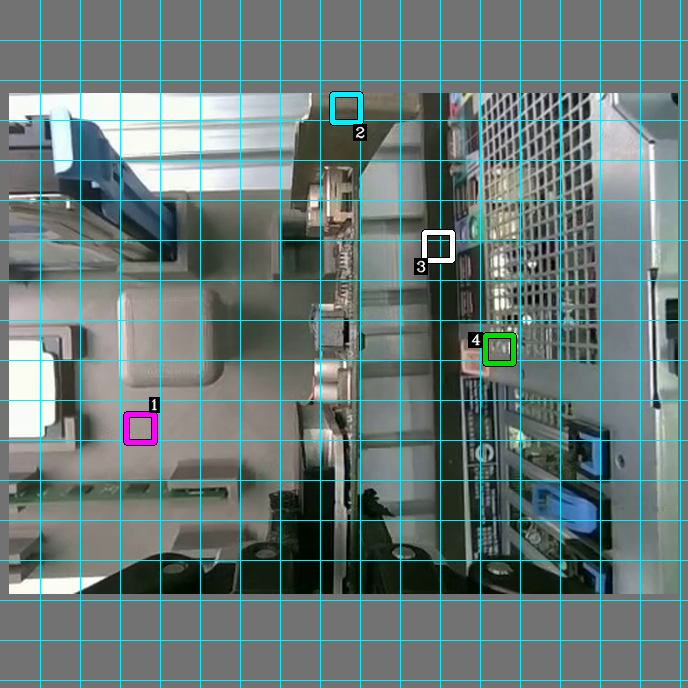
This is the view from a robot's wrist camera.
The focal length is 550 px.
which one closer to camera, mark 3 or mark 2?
I'd say mark 2.
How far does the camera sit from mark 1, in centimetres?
29.1 cm, roughly.
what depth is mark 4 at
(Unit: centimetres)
I'd say 25.0 cm.
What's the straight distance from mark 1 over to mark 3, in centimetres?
Estimated: 18.8 cm.
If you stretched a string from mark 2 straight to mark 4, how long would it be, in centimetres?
Looks like 16.1 cm.
